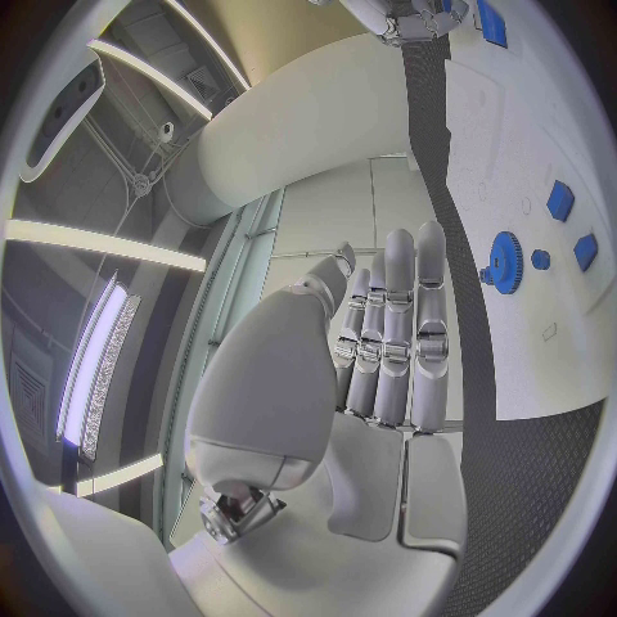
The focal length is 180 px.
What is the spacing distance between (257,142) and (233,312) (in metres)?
1.376

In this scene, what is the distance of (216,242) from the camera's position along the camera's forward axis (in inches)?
64.16

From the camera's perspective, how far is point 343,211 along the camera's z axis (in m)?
1.311

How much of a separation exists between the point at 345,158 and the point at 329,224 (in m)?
0.430

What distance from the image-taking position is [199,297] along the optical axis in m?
1.436

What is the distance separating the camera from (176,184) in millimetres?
1214

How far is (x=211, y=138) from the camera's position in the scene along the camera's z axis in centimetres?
100.4

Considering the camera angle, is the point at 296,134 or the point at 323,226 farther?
the point at 323,226

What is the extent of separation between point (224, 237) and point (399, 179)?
1.801 meters

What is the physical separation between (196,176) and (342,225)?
134.3cm

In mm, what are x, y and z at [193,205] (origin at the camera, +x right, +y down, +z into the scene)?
(-1168, -826, 1371)

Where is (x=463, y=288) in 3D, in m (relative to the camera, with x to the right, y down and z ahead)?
(0.315, -0.035, 0.281)

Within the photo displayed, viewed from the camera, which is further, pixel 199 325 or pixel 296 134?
pixel 199 325

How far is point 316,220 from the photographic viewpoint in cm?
137.0

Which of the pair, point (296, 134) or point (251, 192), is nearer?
point (296, 134)

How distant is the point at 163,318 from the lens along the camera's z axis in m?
1.328

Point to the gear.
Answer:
(504, 262)

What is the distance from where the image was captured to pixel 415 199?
114.8 cm
